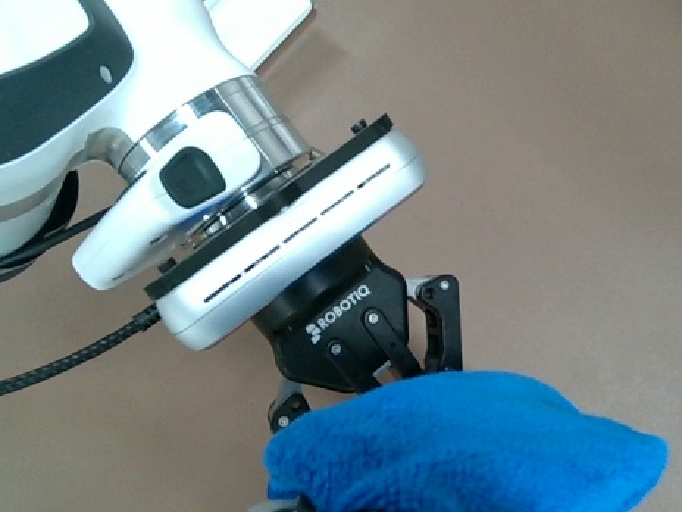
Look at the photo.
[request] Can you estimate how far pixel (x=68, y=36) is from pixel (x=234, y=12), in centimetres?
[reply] 46.9 cm
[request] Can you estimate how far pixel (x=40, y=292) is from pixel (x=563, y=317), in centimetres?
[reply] 54.0 cm
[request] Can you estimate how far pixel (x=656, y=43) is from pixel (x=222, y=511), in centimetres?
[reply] 60.0 cm
